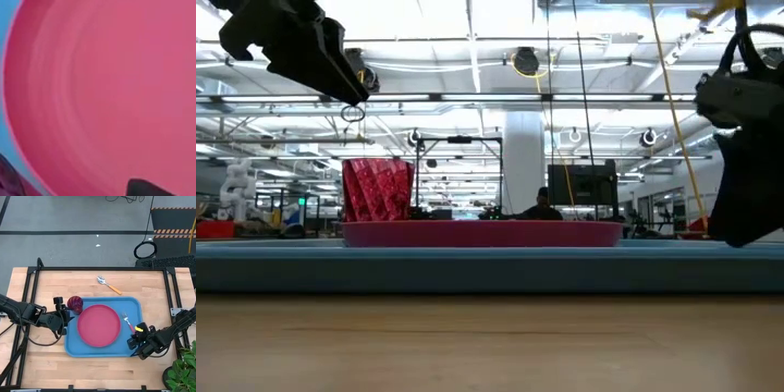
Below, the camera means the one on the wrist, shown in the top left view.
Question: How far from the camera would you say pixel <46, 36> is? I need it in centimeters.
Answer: Close to 32.3 cm.

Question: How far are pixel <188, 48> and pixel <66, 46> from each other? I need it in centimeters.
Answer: roughly 8.3 cm

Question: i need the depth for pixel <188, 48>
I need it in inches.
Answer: Close to 11.7 in.

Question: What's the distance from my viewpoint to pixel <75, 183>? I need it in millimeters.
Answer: I'd estimate 264 mm.

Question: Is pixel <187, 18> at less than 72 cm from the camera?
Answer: Yes.

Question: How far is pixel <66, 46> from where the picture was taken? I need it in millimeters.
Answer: I'd say 320 mm.

